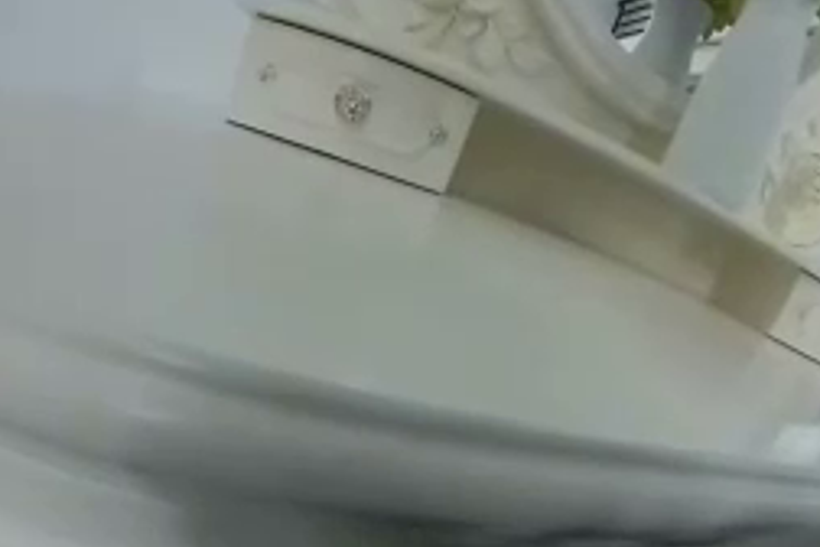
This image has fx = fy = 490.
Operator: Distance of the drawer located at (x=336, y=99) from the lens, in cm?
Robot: About 31 centimeters.
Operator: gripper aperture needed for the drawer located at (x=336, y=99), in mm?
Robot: About 73 millimeters.
